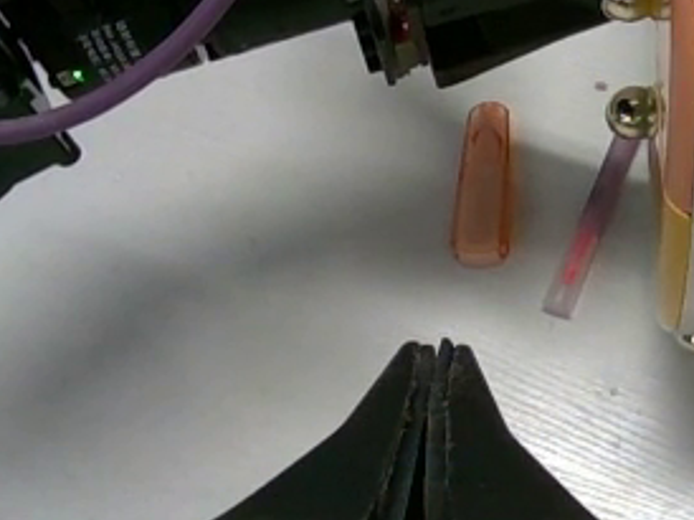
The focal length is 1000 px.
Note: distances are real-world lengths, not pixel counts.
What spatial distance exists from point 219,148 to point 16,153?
0.181 metres

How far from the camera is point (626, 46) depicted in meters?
0.488

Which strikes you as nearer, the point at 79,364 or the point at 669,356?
the point at 669,356

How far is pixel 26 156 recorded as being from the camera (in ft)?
1.163

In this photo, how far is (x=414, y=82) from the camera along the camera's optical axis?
51.3cm

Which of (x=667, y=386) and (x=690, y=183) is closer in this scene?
(x=690, y=183)

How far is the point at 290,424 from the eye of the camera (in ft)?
1.467

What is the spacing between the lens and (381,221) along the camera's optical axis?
0.481 metres

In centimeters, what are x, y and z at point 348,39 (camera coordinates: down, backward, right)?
(-11.8, -53.7, 0.2)

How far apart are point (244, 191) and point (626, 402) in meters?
0.218

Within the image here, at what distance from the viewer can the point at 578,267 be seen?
440mm

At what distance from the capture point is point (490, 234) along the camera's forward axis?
0.450m

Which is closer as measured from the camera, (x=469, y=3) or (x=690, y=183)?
(x=690, y=183)

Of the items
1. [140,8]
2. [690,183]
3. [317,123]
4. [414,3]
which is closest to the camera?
[690,183]

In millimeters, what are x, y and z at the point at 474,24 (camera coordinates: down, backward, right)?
(-87, -364, 48)

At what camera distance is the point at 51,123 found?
0.332 meters

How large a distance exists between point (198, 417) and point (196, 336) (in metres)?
0.040

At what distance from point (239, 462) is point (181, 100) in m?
0.207

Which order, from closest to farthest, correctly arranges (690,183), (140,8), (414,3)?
(690,183)
(414,3)
(140,8)

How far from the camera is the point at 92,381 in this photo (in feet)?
1.589

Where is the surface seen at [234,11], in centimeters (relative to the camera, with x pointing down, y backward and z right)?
(-8.4, -34.4, -3.7)

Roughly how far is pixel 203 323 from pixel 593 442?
0.629 feet

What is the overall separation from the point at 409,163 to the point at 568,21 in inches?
5.80
